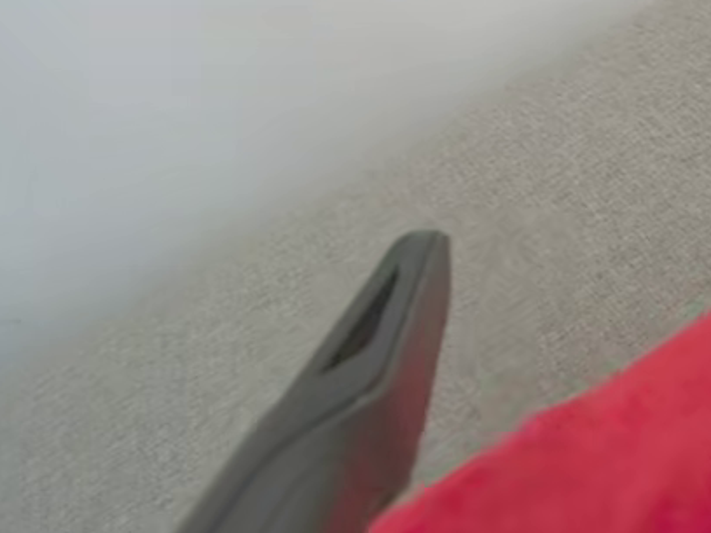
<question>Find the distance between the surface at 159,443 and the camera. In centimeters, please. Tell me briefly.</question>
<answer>Measured from the camera, the surface at 159,443 is 30.8 cm away.</answer>
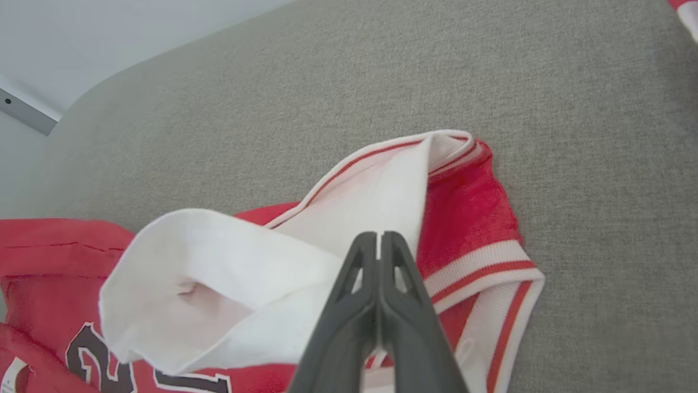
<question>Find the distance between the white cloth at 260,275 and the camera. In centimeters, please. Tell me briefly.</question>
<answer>Measured from the camera, the white cloth at 260,275 is 13.0 cm away.</answer>
